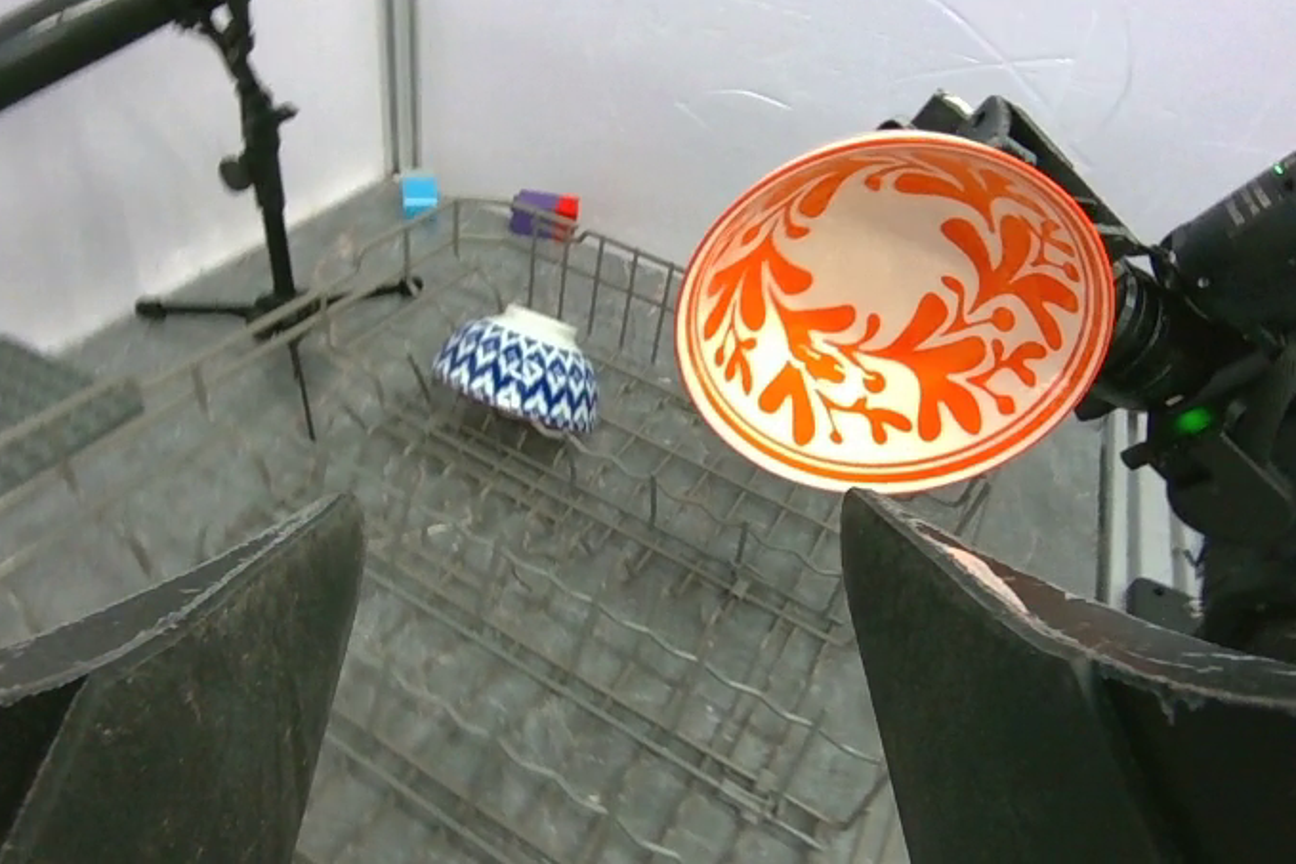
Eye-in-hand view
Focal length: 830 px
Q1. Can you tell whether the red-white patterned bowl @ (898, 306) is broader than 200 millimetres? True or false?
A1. false

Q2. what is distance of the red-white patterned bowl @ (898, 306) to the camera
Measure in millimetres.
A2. 257 millimetres

